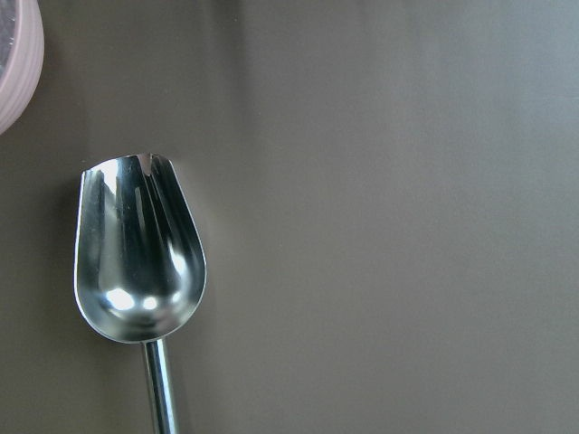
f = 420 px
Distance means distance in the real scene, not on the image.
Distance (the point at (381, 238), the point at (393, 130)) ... 9.4 centimeters.
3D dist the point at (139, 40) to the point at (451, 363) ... 38.5 centimeters.
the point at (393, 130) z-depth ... 36.3 centimeters.
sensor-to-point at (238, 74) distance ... 35.1 centimeters.
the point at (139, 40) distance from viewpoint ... 34.4 centimeters.
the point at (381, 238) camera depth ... 36.4 centimeters.
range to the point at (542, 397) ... 37.9 centimeters.
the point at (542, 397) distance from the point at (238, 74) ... 39.5 centimeters.
